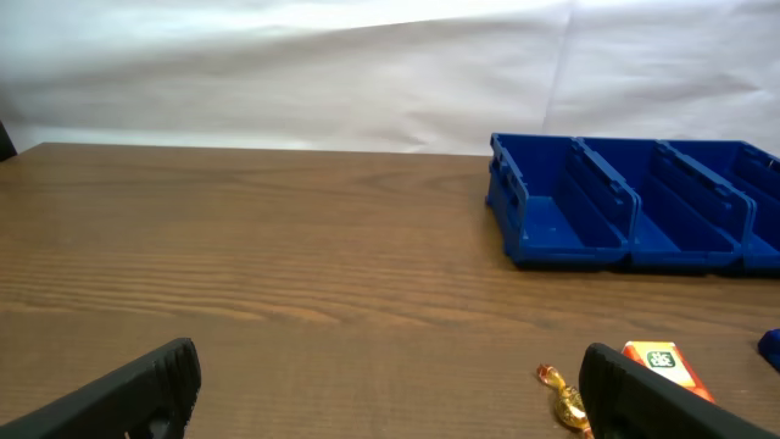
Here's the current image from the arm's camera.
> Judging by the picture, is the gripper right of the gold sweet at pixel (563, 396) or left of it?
left
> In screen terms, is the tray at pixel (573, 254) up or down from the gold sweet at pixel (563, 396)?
up
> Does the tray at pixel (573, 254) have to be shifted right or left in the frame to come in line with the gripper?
left
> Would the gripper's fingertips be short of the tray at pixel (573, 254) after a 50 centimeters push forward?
no
